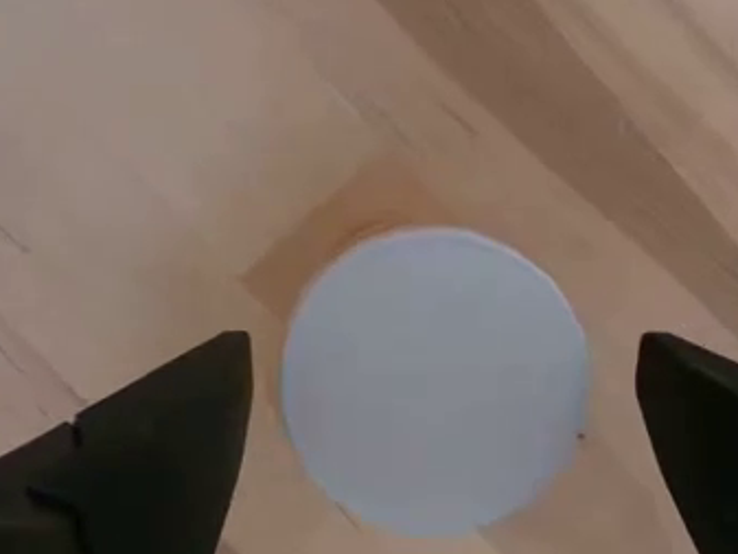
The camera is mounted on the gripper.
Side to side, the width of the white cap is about 4 cm.
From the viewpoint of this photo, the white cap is 10 cm away.
